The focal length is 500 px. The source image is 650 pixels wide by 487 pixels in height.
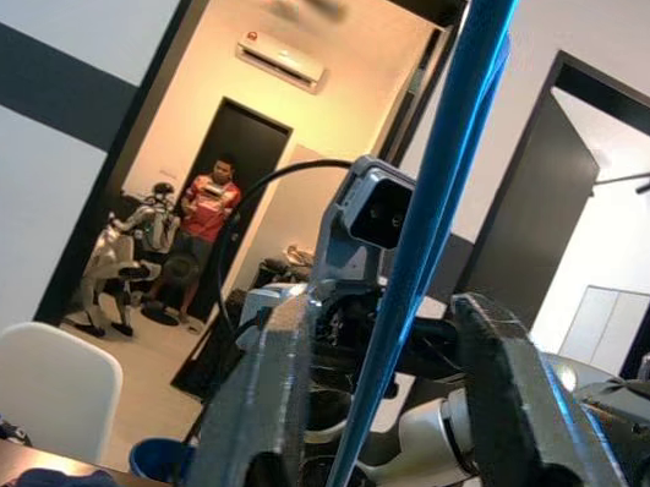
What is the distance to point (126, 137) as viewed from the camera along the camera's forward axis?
1381mm

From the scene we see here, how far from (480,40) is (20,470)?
64.3cm

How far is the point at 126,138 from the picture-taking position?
1.38 m

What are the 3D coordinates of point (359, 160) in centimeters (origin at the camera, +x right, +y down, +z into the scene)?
(1.9, -4.6, 27.7)

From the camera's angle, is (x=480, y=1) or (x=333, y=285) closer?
(x=480, y=1)

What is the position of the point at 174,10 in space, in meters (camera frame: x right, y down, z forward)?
(-0.403, -0.626, 1.355)

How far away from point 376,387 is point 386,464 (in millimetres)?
309

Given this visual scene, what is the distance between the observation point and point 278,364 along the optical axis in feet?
0.25

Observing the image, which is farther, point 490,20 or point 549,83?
point 549,83

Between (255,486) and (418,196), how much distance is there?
5.0 cm

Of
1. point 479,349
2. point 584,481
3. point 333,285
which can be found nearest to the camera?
point 584,481

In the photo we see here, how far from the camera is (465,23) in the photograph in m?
0.07

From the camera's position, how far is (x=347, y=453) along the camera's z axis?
12.8 centimetres

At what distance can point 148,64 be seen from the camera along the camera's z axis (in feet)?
4.49

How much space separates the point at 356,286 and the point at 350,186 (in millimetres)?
56

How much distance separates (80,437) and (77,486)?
1.250ft

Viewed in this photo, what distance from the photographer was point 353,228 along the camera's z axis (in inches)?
10.57

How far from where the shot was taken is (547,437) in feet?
0.22

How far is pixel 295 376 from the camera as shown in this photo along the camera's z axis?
76 millimetres

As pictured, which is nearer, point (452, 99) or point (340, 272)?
point (452, 99)

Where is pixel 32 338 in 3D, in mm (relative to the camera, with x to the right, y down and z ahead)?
(-496, 161, 862)

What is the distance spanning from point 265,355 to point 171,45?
1.45 metres

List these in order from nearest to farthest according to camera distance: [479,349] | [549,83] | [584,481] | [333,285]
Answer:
[584,481]
[479,349]
[333,285]
[549,83]
